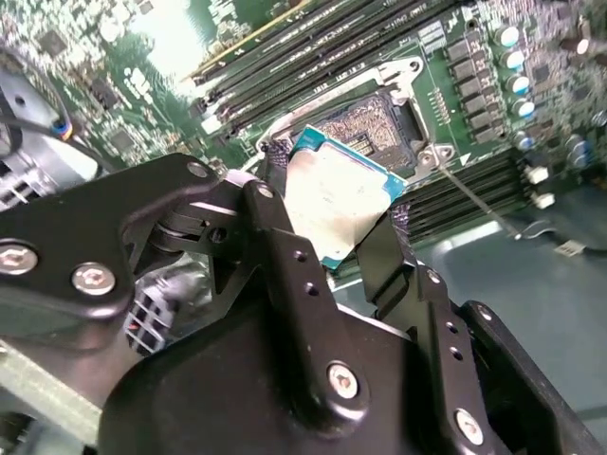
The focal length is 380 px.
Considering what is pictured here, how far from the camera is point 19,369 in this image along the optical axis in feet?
0.183

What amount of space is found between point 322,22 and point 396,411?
0.177m

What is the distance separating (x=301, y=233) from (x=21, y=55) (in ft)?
0.606

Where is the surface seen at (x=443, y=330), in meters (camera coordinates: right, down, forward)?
(0.034, 0.025, 0.089)

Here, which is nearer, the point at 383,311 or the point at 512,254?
the point at 383,311

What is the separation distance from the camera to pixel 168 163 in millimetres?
98

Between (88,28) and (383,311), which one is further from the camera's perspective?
(88,28)

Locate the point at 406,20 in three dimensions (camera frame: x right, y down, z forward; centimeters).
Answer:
(5.2, -10.1, 18.4)

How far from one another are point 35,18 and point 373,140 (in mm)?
188

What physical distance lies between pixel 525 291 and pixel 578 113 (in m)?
0.104

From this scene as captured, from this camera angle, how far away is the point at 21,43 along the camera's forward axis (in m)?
0.197

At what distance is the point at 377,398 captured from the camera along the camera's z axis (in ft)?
0.232

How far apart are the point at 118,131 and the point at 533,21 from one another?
0.761 ft

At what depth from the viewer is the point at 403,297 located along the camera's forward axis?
0.116m

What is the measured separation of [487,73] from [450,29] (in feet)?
0.104

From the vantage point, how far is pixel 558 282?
200 mm

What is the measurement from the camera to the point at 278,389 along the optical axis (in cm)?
6.3

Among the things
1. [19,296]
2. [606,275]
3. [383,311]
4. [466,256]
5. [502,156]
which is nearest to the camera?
[19,296]

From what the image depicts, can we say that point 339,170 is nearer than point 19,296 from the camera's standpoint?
No

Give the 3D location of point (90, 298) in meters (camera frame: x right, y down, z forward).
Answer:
(-0.033, 0.011, 0.058)

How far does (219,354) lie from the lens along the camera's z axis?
63mm

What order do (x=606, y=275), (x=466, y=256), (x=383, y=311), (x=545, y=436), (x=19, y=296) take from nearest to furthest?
1. (x=19, y=296)
2. (x=545, y=436)
3. (x=383, y=311)
4. (x=606, y=275)
5. (x=466, y=256)

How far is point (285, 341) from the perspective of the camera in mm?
68
